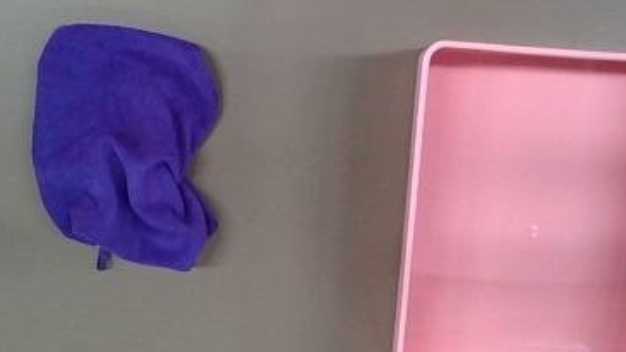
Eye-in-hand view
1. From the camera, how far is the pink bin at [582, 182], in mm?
About 565mm
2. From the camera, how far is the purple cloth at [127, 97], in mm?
About 542mm
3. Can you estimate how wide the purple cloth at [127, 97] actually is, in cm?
About 13.4cm
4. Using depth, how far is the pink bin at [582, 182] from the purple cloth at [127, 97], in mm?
About 388mm
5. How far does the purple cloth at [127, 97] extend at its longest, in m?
About 0.189m
